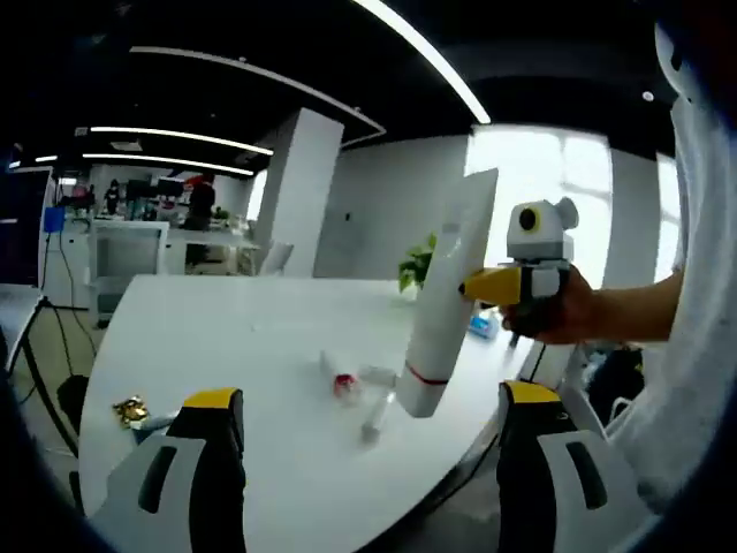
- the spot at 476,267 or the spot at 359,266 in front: the spot at 476,267
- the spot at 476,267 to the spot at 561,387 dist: 247 cm
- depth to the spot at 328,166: 309 cm
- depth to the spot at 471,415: 43 cm
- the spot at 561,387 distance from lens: 160 cm
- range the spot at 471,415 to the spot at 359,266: 325 cm
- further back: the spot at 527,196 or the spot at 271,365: the spot at 527,196
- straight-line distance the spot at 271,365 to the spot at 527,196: 274 cm
